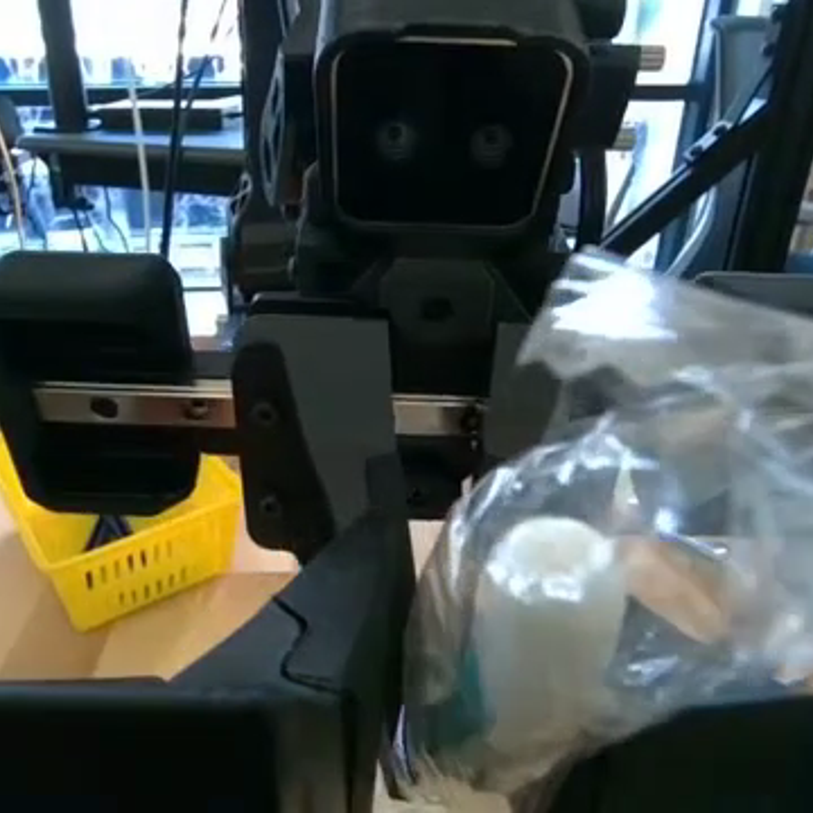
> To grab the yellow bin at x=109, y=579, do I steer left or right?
Left
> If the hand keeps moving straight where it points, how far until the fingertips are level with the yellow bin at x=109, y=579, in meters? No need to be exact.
0.22 m
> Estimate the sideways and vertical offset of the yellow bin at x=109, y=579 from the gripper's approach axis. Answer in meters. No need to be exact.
Left 0.14 m / down 0.15 m
